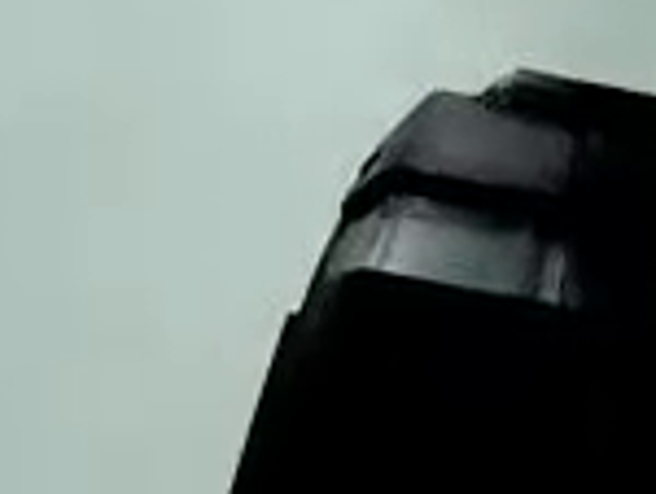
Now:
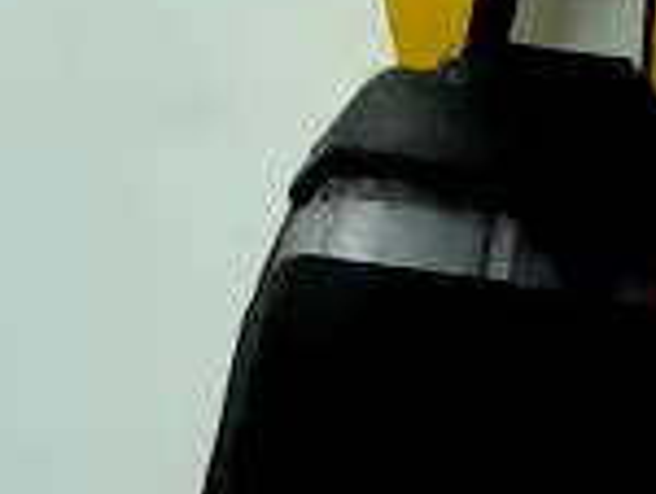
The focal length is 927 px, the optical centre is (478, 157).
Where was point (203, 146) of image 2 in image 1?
[233, 130]
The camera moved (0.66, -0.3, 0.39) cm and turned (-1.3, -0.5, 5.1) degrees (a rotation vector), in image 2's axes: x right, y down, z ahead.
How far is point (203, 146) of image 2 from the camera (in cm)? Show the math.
Same point in image 1: (233, 130)
Lens distortion: too large to triangulate
Estimated depth ≈ 18.1 cm
